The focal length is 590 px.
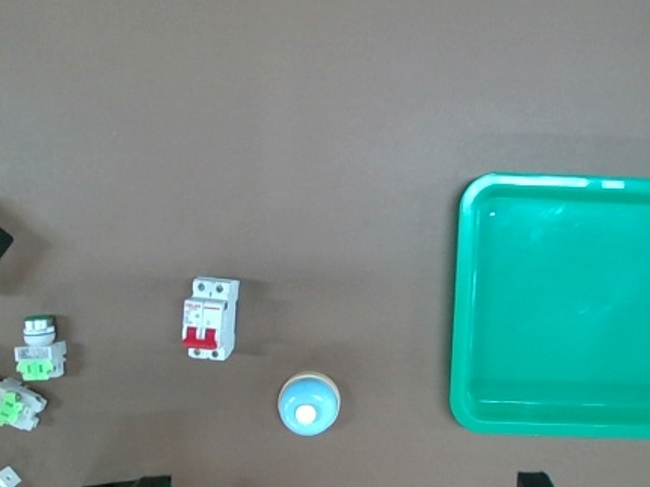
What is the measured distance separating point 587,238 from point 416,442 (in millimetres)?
280

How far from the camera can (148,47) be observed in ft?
2.00

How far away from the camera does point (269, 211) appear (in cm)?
61.0

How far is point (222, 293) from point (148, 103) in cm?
20.8

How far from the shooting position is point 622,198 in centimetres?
56.5

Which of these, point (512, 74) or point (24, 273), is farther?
point (24, 273)

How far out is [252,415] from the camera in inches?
24.59

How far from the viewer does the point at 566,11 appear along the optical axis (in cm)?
57.1

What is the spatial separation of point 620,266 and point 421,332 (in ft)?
0.72

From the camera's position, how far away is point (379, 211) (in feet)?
1.97

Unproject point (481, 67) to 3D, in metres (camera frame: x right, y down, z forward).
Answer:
(0.158, -0.177, 0.582)

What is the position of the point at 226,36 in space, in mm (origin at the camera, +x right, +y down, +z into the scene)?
(-96, -205, 603)

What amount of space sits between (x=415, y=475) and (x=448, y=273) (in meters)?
0.22

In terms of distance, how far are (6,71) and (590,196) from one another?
601 mm

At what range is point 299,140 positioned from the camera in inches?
23.73

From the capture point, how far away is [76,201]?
627mm

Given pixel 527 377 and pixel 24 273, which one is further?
pixel 24 273

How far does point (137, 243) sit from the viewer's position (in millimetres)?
624

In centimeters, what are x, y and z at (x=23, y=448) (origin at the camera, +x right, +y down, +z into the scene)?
(-32.4, 22.2, 64.9)

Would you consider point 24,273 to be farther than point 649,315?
Yes

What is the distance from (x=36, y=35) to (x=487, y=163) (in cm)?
47.0
